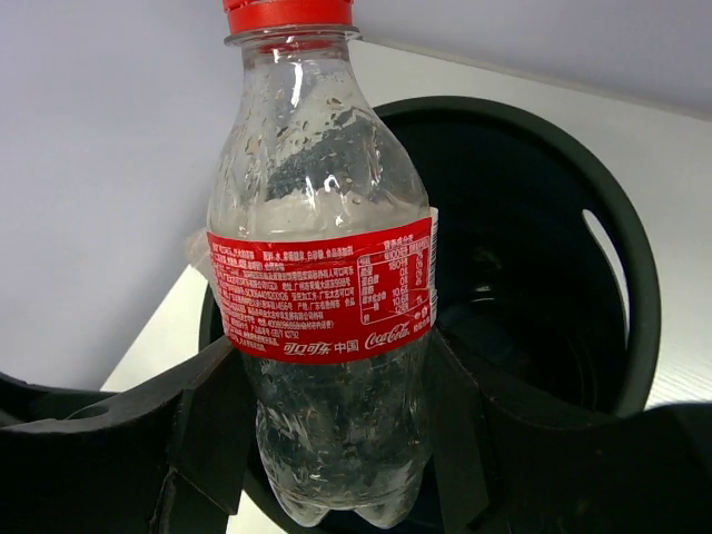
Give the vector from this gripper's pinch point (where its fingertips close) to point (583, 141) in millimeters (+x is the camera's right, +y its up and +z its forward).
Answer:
(227, 146, 281)

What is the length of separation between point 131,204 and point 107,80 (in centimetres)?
15.1

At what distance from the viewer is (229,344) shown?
0.115 metres

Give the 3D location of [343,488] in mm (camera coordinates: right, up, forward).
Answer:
(-4, -61, 123)

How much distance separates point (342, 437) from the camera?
0.385 ft

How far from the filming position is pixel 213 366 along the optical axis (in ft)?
0.325

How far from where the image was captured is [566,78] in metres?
0.471

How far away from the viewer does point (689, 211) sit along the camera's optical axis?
365mm

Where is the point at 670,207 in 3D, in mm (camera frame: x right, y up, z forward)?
(268, 54, 373)

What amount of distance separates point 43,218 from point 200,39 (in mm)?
279

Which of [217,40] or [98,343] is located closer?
[217,40]

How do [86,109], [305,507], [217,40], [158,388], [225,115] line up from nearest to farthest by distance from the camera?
[158,388], [305,507], [86,109], [217,40], [225,115]

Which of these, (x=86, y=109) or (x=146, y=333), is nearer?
(x=86, y=109)

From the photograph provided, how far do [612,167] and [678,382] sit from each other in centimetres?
19.8

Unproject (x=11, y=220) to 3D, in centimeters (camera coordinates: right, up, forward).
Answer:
(-38.3, 5.5, 48.0)

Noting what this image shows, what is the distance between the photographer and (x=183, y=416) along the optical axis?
0.078 metres

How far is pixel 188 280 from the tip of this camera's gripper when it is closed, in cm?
51.1

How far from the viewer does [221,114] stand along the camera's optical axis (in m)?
0.590

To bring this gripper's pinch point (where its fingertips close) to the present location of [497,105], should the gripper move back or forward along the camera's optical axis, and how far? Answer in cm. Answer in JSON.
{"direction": "forward", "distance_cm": 4.5}

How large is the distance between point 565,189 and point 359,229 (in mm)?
133

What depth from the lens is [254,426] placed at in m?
0.129

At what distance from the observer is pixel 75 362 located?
61.5 centimetres

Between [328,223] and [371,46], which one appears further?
[371,46]

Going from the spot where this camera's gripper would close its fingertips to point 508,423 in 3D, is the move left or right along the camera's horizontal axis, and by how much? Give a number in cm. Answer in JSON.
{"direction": "right", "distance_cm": 2.7}

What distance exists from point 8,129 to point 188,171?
0.655 feet

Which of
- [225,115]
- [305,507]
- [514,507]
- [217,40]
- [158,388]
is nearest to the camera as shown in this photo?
[514,507]

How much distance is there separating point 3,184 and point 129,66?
183 mm
